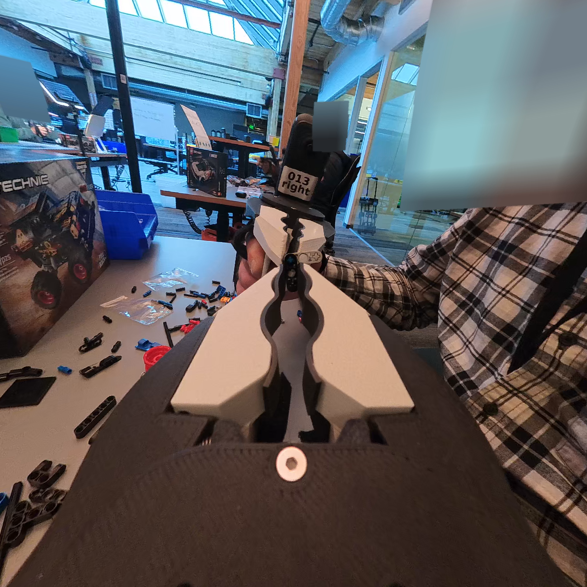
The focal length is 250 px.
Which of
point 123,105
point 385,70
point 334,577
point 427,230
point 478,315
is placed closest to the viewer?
point 334,577

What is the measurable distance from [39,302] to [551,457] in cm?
53.6

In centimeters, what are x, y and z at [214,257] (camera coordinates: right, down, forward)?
(-19.2, -8.8, 60.0)

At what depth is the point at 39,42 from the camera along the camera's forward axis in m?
4.870

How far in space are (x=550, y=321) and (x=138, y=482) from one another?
0.303 m

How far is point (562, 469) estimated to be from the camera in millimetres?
193

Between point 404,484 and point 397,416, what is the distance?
1.7 centimetres

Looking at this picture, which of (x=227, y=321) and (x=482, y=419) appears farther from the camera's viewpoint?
(x=482, y=419)

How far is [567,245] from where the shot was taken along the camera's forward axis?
222mm

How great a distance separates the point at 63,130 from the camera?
258.2 cm

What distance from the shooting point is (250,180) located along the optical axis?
246.8cm

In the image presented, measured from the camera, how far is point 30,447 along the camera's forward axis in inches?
7.90

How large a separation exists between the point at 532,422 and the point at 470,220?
240mm

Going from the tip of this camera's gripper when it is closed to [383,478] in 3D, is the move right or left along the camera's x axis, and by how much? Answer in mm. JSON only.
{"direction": "right", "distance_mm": 17}

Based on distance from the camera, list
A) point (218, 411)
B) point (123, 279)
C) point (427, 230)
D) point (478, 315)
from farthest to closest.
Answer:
point (427, 230) → point (123, 279) → point (478, 315) → point (218, 411)

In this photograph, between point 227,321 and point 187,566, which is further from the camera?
point 227,321

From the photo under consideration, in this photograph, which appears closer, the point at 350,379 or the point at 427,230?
the point at 350,379

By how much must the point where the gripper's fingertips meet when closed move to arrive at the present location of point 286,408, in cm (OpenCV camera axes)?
(-0.8, 14.0, 11.4)

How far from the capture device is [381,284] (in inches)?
15.19

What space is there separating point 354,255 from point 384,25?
3.279m

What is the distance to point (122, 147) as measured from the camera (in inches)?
129.35

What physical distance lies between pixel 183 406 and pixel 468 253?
37.0 cm

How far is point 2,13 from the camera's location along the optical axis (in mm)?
4286

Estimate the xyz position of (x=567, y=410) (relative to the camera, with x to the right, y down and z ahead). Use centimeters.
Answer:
(22.0, 9.4, 19.8)

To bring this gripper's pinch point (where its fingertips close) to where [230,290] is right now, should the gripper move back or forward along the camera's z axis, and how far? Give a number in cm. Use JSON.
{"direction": "forward", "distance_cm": 31.9}

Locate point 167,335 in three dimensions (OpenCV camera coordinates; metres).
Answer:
(-0.171, 0.057, 0.333)

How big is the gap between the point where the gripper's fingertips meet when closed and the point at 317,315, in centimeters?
6.1
